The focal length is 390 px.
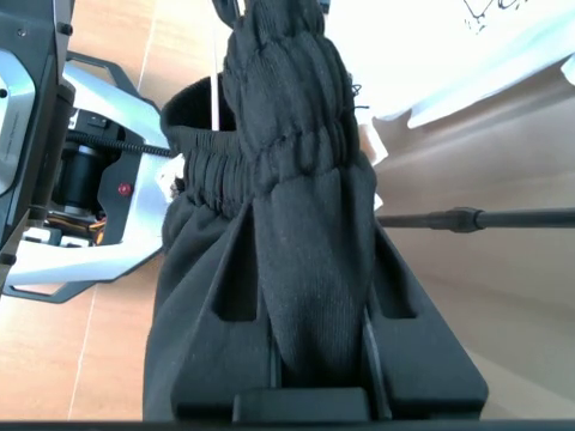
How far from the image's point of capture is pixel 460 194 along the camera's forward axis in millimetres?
902

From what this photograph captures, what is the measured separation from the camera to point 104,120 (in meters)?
0.96

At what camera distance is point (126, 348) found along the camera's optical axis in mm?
1224

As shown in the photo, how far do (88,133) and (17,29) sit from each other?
650 mm

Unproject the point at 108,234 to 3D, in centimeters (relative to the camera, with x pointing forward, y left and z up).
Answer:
(95.6, 45.3, -4.7)

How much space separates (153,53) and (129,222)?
1.928 ft

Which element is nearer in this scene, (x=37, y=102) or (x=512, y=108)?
(x=37, y=102)

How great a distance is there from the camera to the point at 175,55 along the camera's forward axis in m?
1.21

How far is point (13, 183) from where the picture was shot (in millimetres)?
341

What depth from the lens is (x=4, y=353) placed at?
1.13 meters

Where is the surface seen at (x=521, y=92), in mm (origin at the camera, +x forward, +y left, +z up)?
(760, -458, 240)

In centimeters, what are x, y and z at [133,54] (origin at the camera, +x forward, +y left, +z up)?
(118.1, 48.2, 50.5)

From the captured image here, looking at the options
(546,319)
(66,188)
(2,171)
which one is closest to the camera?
(2,171)

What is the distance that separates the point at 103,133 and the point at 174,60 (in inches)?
15.81

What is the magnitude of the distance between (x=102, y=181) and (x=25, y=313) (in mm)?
536

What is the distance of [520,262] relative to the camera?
0.71 meters

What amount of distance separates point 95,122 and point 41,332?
69.3cm

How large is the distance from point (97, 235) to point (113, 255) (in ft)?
0.39

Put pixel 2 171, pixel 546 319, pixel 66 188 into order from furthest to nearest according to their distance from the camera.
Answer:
pixel 66 188, pixel 546 319, pixel 2 171

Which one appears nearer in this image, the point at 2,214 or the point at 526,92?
the point at 2,214

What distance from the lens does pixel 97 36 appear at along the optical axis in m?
1.16

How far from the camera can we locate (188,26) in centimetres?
122.3

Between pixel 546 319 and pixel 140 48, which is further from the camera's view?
pixel 140 48
